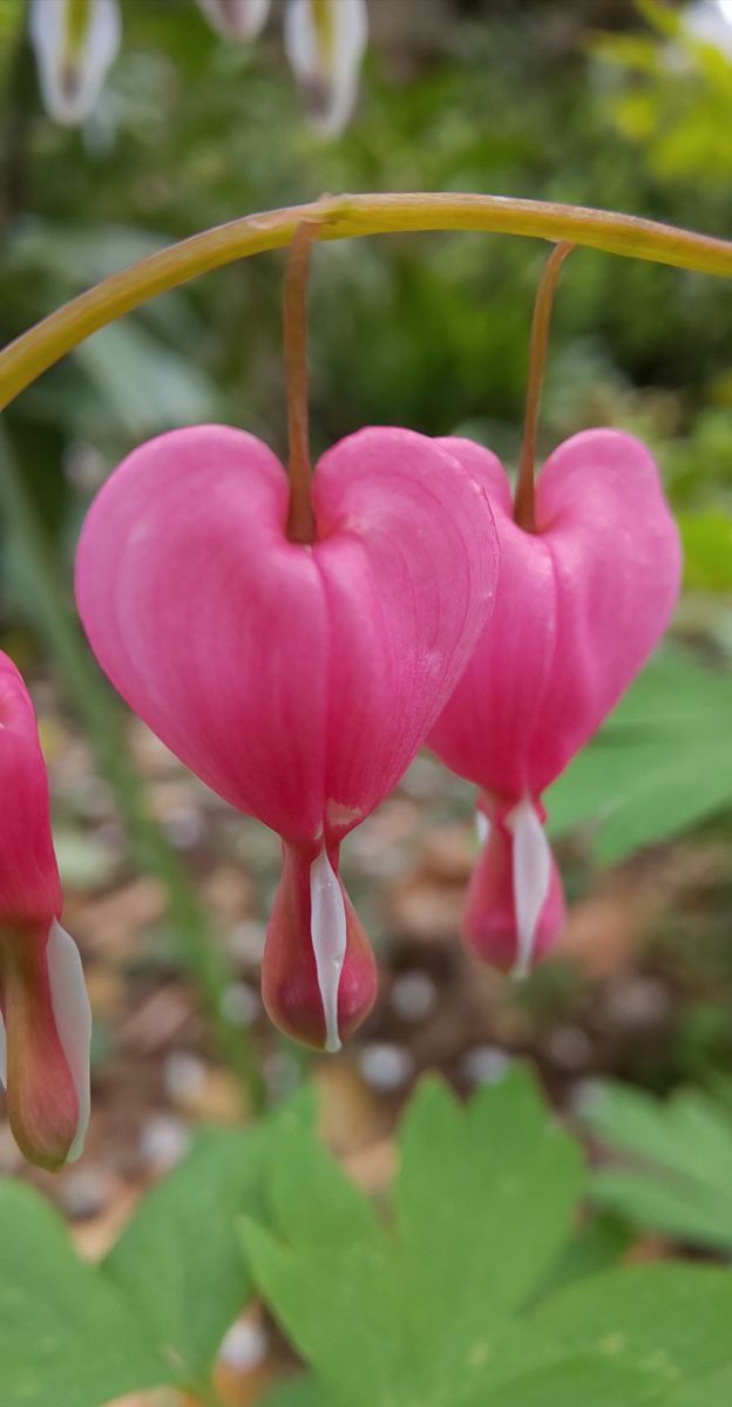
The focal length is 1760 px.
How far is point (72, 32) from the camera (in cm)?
15.0
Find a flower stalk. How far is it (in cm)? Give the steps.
Position in the image: (297, 386)
Opposite edges: (297, 228), (300, 541)
Apparent size = √((300 - 297)² + (541 - 228)²) = 313 px
Actual size ≈ 1.5 cm
Distance = focal length · actual size / apparent size = 1760 · 1.5 / 313 = 8.4 cm
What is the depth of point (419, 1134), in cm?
15.9
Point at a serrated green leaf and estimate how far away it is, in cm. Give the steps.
Position in the image: (479, 1210)
Opposite edges: (439, 1399), (515, 1067)
Apparent size = √((515 - 439)² + (1399 - 1067)²) = 341 px
Actual size ≈ 3.0 cm
Distance = focal length · actual size / apparent size = 1760 · 3.0 / 341 = 15.5 cm
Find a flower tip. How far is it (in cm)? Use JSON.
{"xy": [316, 957], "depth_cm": 8.6}
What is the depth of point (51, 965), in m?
0.089
